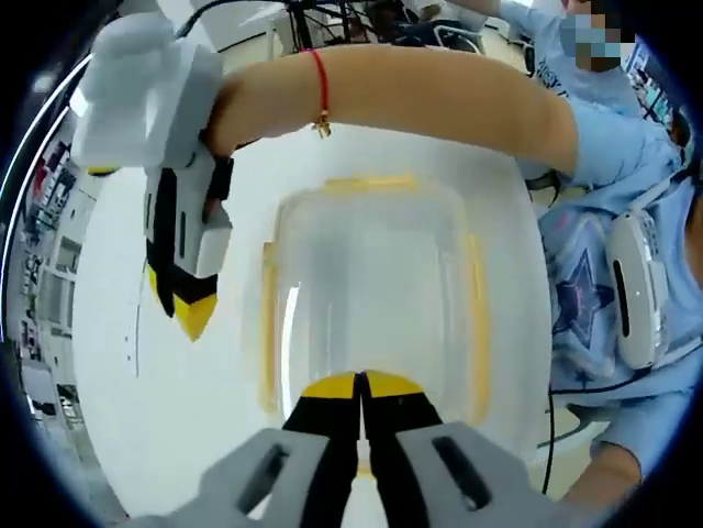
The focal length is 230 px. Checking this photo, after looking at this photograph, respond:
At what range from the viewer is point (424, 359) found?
191 millimetres

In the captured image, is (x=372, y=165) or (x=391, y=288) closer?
(x=391, y=288)

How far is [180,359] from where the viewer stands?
0.701 ft

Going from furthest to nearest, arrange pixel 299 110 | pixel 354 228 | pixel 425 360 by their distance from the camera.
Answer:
1. pixel 354 228
2. pixel 425 360
3. pixel 299 110

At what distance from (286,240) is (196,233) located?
144mm

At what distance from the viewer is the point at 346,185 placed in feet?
0.820

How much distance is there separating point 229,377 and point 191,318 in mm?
124

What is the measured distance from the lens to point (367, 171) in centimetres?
25.3

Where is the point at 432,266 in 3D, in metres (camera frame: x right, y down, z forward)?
(0.072, 0.004, 0.214)

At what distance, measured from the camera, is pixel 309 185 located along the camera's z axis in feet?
0.841

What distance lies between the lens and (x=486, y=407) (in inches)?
6.60

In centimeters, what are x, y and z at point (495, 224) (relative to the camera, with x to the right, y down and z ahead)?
(15.2, -4.1, 21.8)

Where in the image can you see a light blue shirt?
(599, 253)

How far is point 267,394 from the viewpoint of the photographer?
19.5cm

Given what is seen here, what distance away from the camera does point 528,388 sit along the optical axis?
0.539ft

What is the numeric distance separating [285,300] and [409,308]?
0.120 m

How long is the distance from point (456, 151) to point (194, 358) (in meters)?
0.413

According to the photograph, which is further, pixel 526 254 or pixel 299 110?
pixel 526 254
